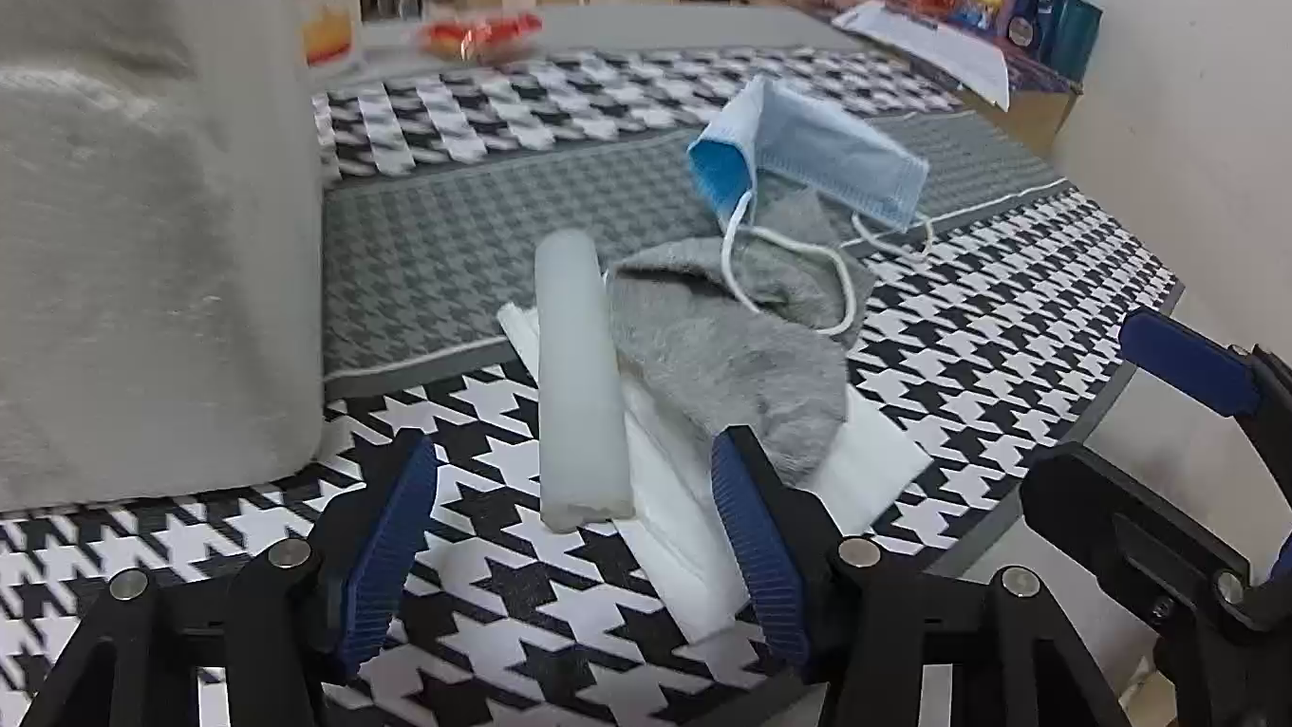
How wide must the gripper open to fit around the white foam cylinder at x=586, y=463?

Around 2.2 cm

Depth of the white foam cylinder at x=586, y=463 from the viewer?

Around 14.0 cm

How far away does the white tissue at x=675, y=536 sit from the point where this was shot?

Around 13.5 cm

